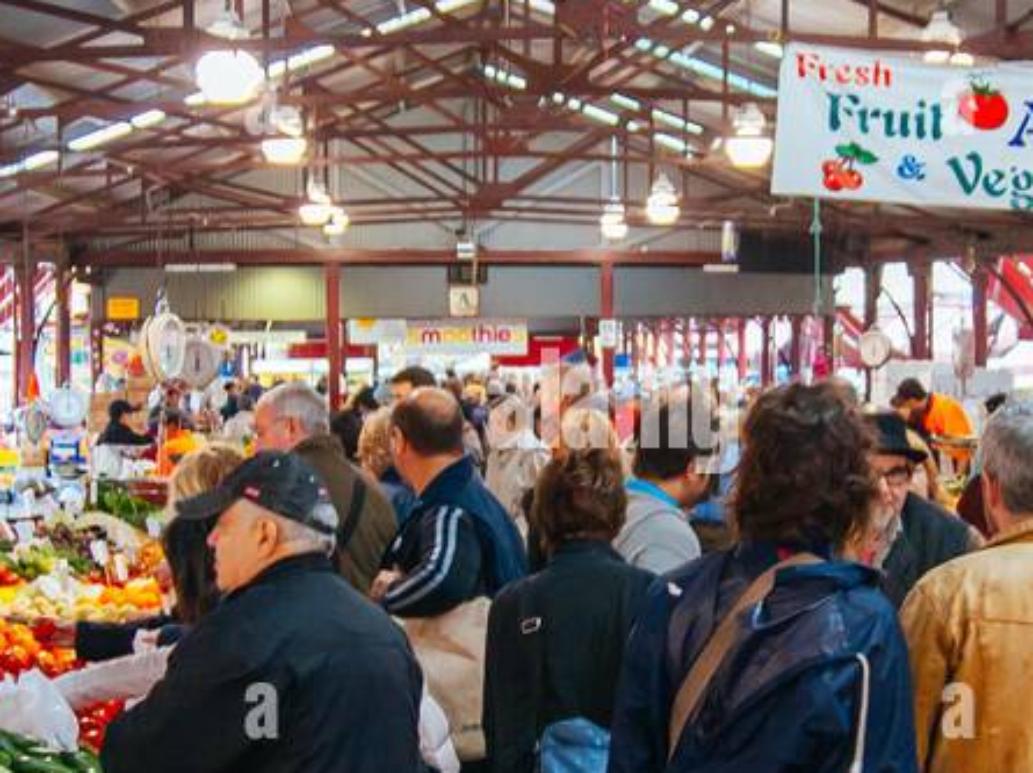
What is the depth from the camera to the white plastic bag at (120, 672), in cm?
604.7
